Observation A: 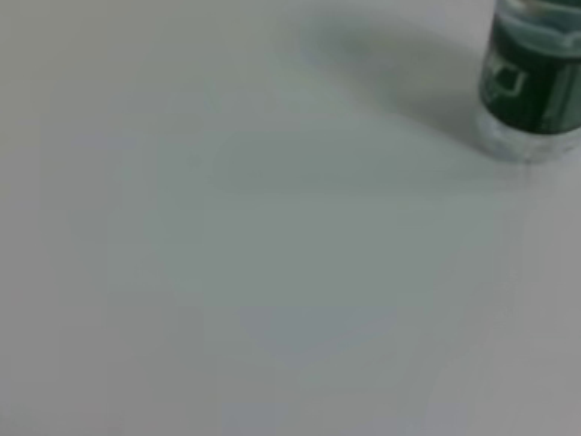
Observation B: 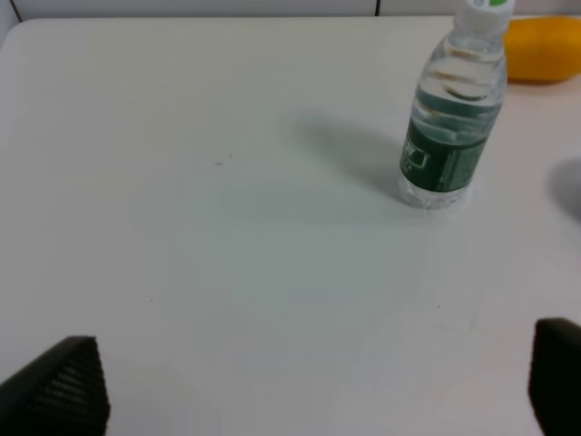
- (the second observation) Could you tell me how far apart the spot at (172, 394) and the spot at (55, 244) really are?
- 15.3 cm.
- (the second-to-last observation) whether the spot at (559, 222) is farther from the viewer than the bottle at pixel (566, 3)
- Yes.
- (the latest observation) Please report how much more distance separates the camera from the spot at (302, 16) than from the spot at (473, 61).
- 29.2 cm.
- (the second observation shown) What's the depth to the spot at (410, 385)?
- 34.3 cm.
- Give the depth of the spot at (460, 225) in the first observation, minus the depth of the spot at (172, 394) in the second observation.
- 7.7 cm.
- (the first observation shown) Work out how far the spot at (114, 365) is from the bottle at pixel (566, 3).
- 23.0 cm.
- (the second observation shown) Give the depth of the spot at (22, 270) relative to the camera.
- 39.7 cm.
